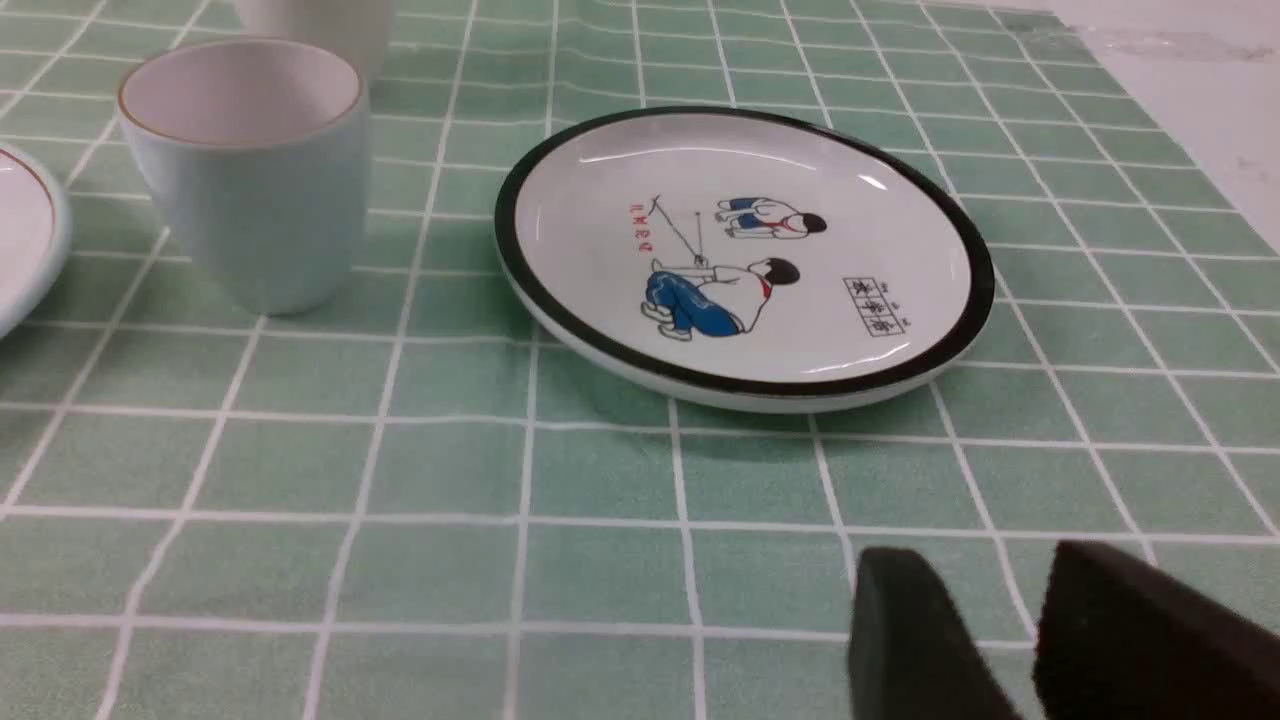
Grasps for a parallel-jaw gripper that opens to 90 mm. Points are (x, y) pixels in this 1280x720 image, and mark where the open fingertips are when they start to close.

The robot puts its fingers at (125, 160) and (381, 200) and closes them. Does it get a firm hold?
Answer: Yes

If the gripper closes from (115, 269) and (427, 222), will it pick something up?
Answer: No

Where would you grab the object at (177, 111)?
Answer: [[112, 187], [399, 153]]

